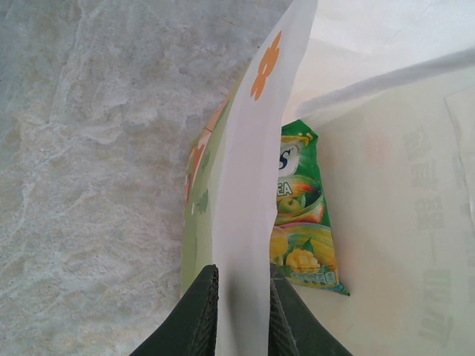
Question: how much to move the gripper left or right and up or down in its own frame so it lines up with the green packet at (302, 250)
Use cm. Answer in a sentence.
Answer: Shift 5.6 centimeters right and 9.9 centimeters down.

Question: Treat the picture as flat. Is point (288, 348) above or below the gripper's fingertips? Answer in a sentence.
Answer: In the picture, point (288, 348) is below the gripper's fingertips.

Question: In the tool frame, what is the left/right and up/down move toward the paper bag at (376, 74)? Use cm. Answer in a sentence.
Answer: It's 8.8 centimeters right and 4.8 centimeters up.

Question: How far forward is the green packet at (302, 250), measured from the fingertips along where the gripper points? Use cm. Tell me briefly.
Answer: Close to 12.8 centimeters.

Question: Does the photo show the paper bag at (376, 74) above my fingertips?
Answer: Yes.

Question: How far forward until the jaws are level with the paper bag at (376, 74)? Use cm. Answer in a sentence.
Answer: It's 12.5 centimeters.

